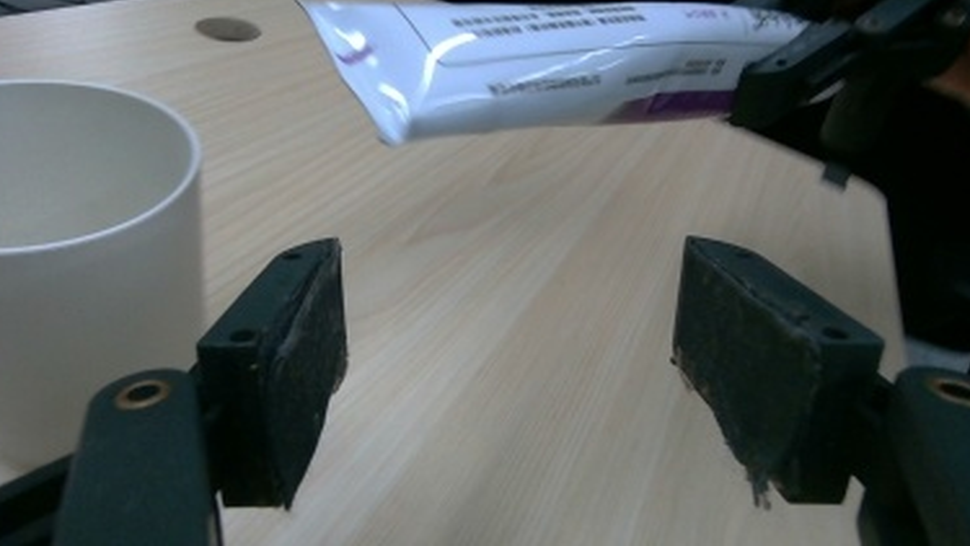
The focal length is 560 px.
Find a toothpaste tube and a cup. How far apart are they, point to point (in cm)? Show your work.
Toothpaste tube: at (451, 68), depth ≈ 12.2 cm
Cup: at (63, 304), depth ≈ 12.8 cm
Difference across the image ≈ 10.3 cm
Depth difference = 12.8 - 12.2 = 0.6 cm
Straight-line distance = √(difference across the image² + depth difference²) = √(10.3² + 0.6²) = 10.3 cm
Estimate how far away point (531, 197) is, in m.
0.352
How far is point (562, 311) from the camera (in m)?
0.279
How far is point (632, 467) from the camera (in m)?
0.220
